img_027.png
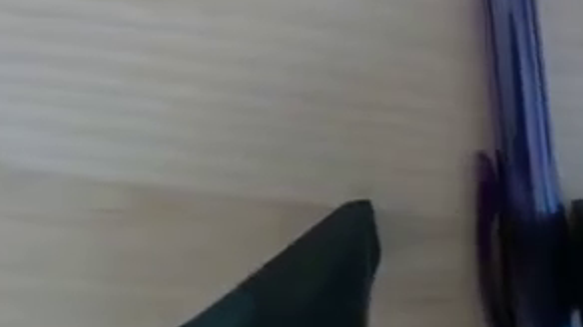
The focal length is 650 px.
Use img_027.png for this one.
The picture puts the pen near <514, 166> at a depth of 9.4 cm.
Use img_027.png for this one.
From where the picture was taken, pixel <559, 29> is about 9.7 cm away.
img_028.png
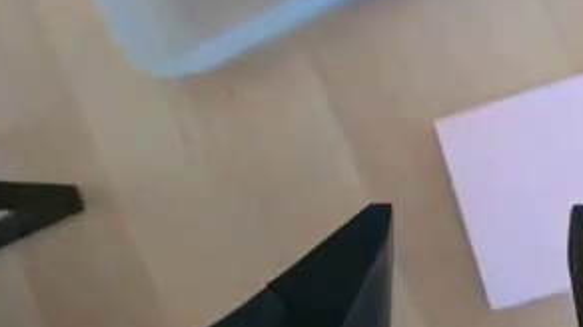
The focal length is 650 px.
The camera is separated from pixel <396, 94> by 25.1 cm.
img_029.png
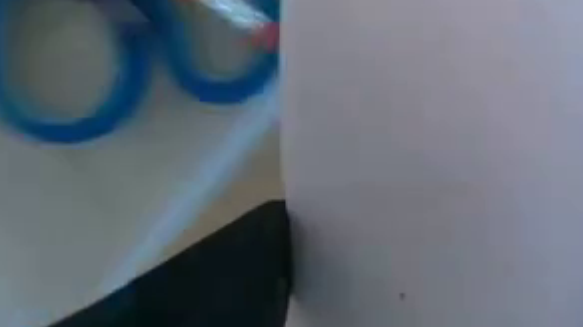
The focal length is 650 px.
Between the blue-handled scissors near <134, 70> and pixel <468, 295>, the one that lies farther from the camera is the blue-handled scissors near <134, 70>.
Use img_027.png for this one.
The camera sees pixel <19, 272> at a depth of 11.5 cm.
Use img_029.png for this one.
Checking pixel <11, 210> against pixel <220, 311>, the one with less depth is pixel <220, 311>.
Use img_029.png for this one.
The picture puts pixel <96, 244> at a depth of 17.6 cm.
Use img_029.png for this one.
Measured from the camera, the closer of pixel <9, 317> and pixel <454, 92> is pixel <454, 92>.
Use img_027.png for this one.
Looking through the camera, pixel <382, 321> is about 10.6 cm away.
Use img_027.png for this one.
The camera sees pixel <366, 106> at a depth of 10.3 cm.
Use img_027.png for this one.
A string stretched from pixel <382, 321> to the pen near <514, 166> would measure 3.4 cm.
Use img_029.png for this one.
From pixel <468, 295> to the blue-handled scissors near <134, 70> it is 11.0 cm.
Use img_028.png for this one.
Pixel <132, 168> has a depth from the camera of 27.8 cm.
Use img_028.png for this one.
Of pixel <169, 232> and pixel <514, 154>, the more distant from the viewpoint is pixel <169, 232>.
